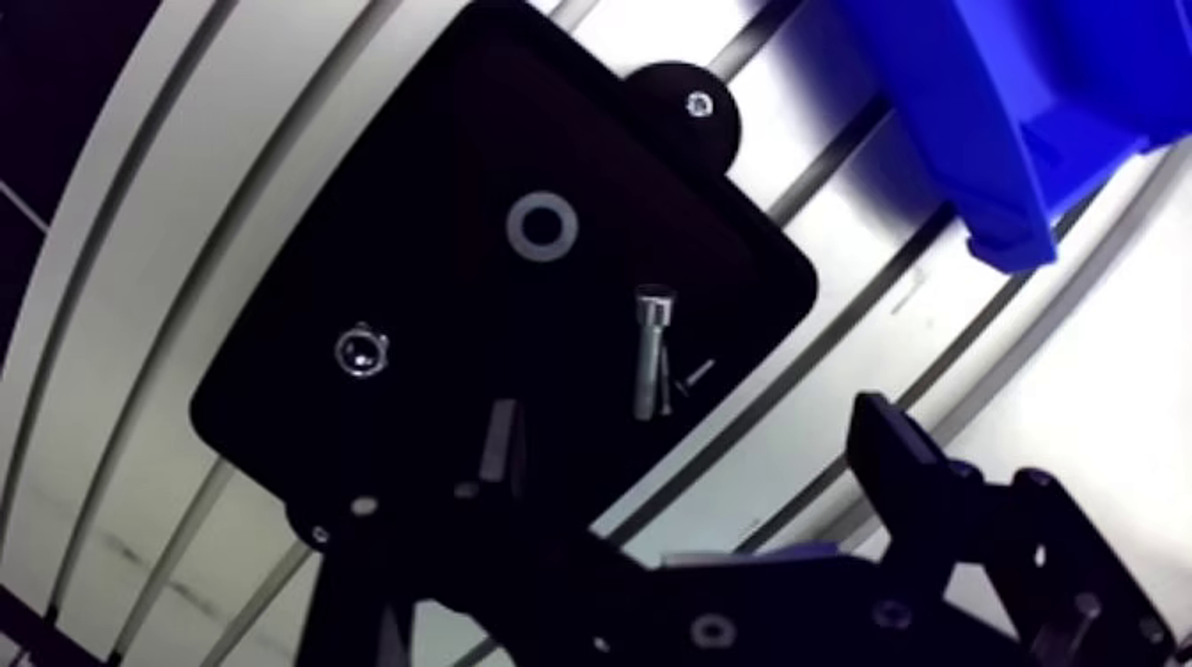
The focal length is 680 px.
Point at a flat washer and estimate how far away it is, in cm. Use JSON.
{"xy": [540, 224], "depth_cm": 22.2}
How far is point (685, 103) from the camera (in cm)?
20.5
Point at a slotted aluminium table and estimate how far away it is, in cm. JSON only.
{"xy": [1100, 391], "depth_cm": 25.1}
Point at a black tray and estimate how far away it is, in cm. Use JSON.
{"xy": [446, 176], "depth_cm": 21.5}
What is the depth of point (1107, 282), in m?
0.23
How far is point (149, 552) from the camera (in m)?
0.28
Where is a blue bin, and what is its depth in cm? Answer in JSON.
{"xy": [1047, 109], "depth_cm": 20.9}
